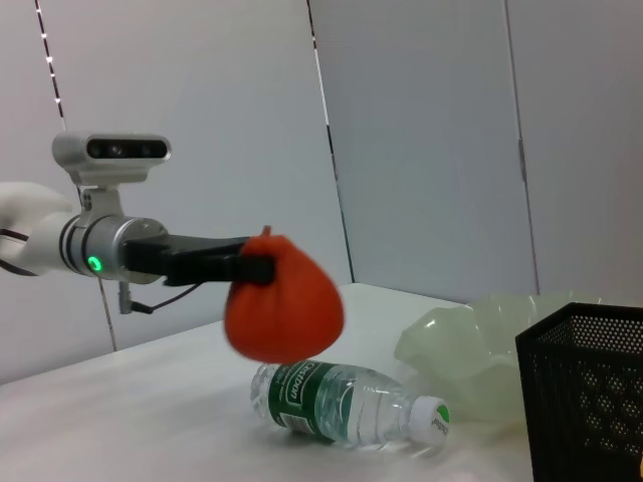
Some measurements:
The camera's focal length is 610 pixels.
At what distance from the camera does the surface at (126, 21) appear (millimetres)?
Its depth is about 882 millimetres.
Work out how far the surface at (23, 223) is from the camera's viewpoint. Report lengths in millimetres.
Depth: 569 millimetres.
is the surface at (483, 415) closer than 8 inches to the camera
no
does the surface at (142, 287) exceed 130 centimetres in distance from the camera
no
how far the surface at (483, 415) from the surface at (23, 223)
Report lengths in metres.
Looks like 0.443 metres.
